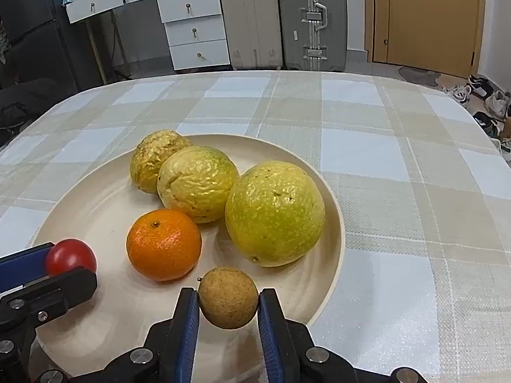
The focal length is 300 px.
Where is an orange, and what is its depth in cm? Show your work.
Location: (164, 244)
Edges: (127, 257), (200, 233)
Apparent span = sqrt((200 - 127)^2 + (257 - 233)^2) = 77 px
Physical span: about 4.8 cm
Distance = focal length * physical span / apparent span = 300 * 4.8 / 77 = 18.7 cm
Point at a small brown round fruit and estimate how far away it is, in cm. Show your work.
Location: (228, 298)
Edges: (228, 267), (228, 330)
Apparent span = 330 - 267 = 63 px
Physical span: about 2.9 cm
Distance = focal length * physical span / apparent span = 300 * 2.9 / 63 = 13.8 cm
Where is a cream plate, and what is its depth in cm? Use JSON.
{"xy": [80, 226], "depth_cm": 23.6}
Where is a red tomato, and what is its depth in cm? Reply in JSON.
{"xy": [72, 255], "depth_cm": 15.7}
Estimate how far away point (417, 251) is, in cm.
18.8
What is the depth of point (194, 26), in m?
1.725
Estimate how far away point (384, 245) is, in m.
0.197
